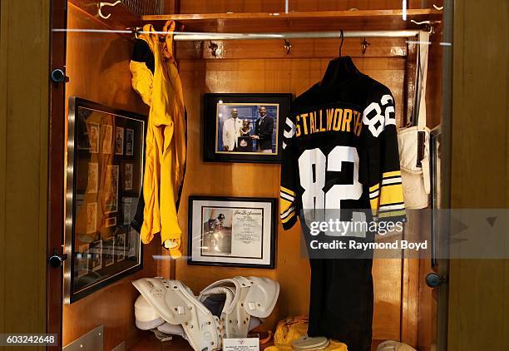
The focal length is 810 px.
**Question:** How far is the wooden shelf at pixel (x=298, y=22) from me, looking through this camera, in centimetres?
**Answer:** 274.0 cm

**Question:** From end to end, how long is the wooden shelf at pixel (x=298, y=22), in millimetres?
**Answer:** 1012 mm

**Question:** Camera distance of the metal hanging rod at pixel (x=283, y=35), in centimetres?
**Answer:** 276.8 cm

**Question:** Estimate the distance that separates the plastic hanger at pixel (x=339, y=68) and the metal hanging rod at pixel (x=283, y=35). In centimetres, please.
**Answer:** 22.5 cm

